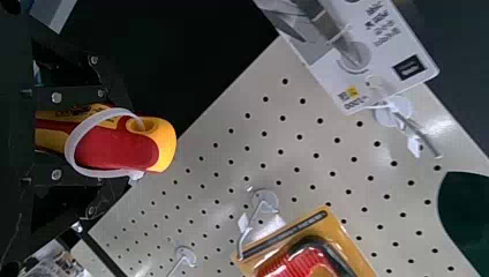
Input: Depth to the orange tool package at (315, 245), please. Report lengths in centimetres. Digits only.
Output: 23.2
